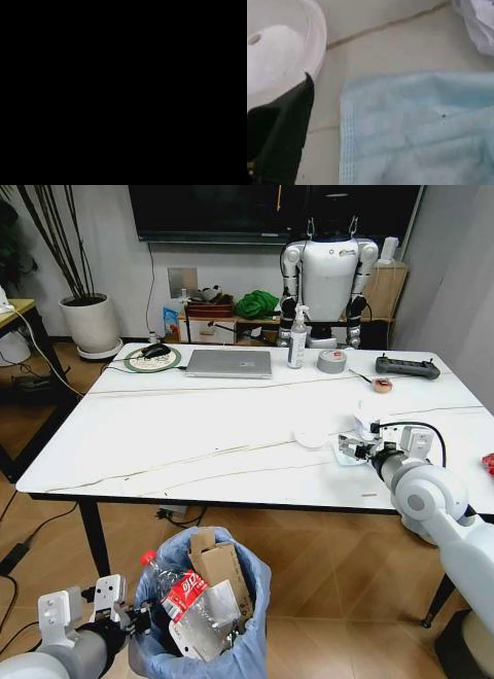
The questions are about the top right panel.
1. From the camera, how far is the small white lid at 261,53 in centimeters?
21.8
2. Need to know if the spot at pixel 351,126 is further from the camera than the spot at pixel 330,13.
No
3. i need the depth for the light-blue face mask at 442,162
(Unit: centimeters)
15.7
4. which one is more distant the spot at pixel 314,24 or the spot at pixel 429,118
spot at pixel 314,24
5. depth of the spot at pixel 407,149
(Unit: centimeters)
16.4
6. Of the spot at pixel 371,11 and the spot at pixel 377,133, which one is farther from the camera?
spot at pixel 371,11
7. What's the distance between the small white lid at 261,53 and the light-blue face mask at 442,162 in centimeters?
14.1
